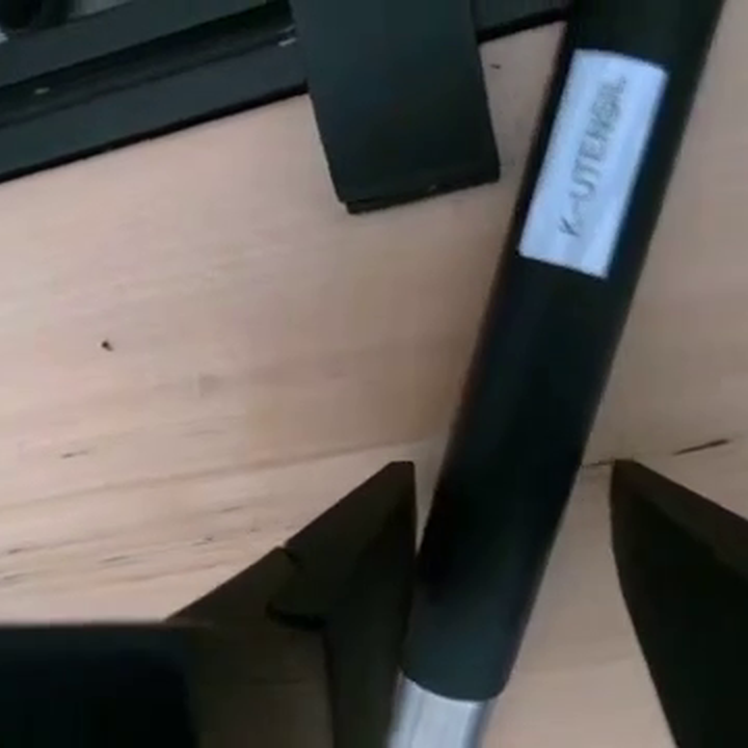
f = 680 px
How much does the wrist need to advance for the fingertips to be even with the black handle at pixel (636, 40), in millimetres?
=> 6 millimetres ahead.
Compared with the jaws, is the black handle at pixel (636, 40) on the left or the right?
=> Right, as far as I can tell.
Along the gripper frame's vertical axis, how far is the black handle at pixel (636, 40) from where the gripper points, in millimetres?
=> Shift 68 millimetres up.
